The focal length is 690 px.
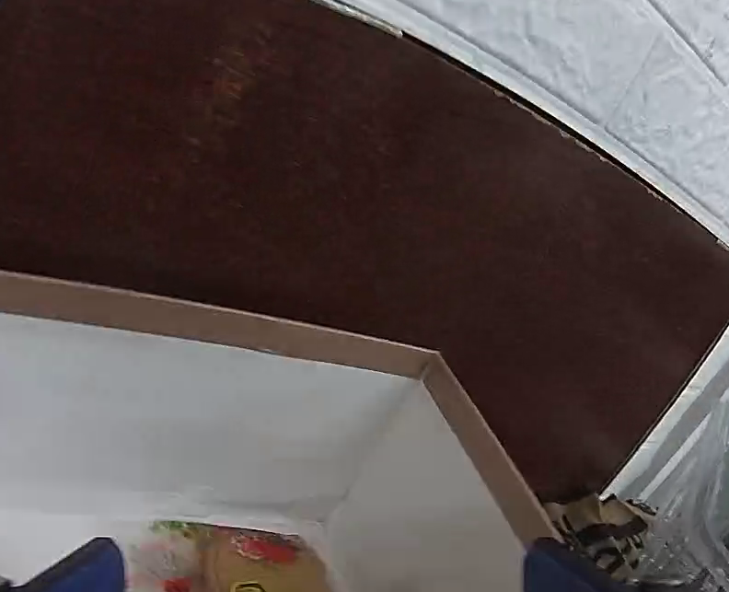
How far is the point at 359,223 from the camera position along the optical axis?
0.262m

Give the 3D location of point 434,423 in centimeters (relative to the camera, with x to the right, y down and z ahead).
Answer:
(3.0, 5.4, 28.9)

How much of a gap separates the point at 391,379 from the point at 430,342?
0.033 meters

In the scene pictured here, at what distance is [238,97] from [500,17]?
0.138 m

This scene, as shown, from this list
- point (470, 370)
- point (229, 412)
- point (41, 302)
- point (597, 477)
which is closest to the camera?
point (41, 302)

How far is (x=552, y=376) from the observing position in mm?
381

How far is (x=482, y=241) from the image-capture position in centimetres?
29.8

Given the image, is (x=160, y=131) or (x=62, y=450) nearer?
(x=160, y=131)

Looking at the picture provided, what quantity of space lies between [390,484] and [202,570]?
9.7cm

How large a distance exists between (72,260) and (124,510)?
0.418ft

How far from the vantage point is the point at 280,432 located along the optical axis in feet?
0.943

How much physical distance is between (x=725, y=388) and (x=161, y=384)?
0.610m

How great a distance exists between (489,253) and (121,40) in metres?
0.183

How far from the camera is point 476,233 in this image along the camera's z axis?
29.3cm

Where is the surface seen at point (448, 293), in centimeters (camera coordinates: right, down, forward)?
(3.8, -0.2, 30.5)

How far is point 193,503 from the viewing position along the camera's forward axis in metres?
0.296

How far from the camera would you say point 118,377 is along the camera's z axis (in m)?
0.235

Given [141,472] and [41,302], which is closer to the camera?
[41,302]

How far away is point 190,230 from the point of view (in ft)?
0.754

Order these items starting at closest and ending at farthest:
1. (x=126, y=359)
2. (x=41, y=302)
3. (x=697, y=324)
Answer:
(x=41, y=302) → (x=126, y=359) → (x=697, y=324)

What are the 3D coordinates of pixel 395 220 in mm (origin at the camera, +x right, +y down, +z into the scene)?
(12, -30, 270)

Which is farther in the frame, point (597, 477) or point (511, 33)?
point (597, 477)

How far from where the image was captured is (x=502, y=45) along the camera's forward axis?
11.58 inches
